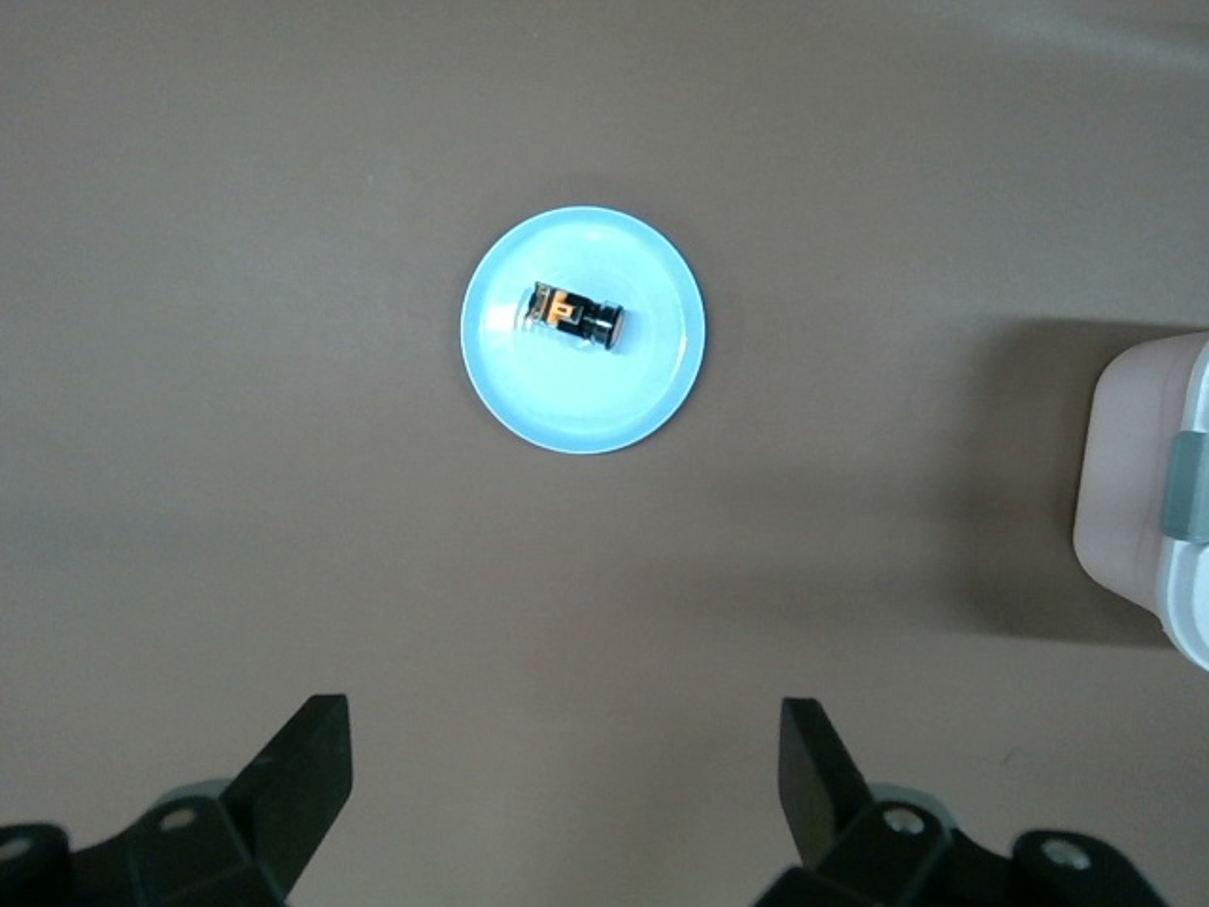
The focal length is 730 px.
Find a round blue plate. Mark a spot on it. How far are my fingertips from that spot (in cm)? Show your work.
Where the fingertips would meet: at (564, 738), depth ≈ 16.4 cm
Round blue plate: at (573, 397), depth ≈ 57.3 cm
Ahead = object depth - fingertip depth = 57.3 - 16.4 = 40.9 cm
Right of the fingertips ≈ -1.9 cm
Down from the fingertips ≈ -11.2 cm
Distance = sqrt(ahead^2 + right^2 + down^2) = sqrt(40.9^2 + (-1.9)^2 + (-11.2)^2) = 42.4 cm
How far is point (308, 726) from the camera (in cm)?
13.4
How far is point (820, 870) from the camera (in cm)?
8.9
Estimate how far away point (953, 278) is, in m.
0.563
